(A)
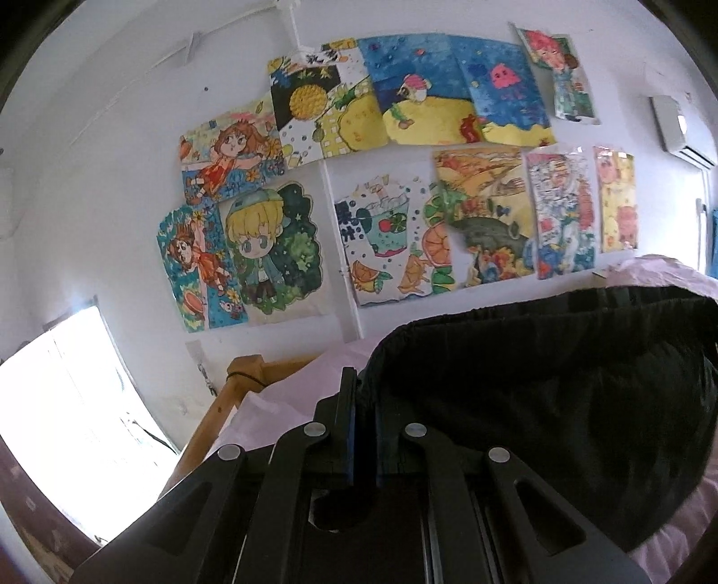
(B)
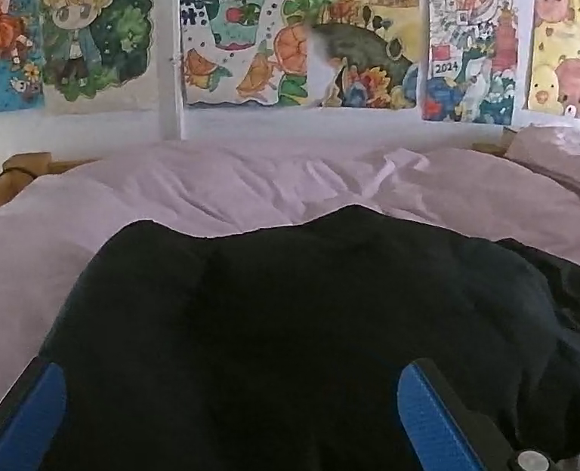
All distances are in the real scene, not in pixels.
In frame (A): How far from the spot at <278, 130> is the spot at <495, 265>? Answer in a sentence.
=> The vector from the spot at <495, 265> to the spot at <278, 130> has a length of 25.2 inches.
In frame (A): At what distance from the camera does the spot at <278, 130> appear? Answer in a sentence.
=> The camera is separated from the spot at <278, 130> by 20.8 inches.
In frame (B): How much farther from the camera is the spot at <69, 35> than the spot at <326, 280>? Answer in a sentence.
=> Taking the spot at <326, 280> as the reference, the spot at <69, 35> is farther away by 18.3 inches.
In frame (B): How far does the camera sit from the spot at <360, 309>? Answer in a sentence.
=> The distance from the camera to the spot at <360, 309> is 11.9 inches.
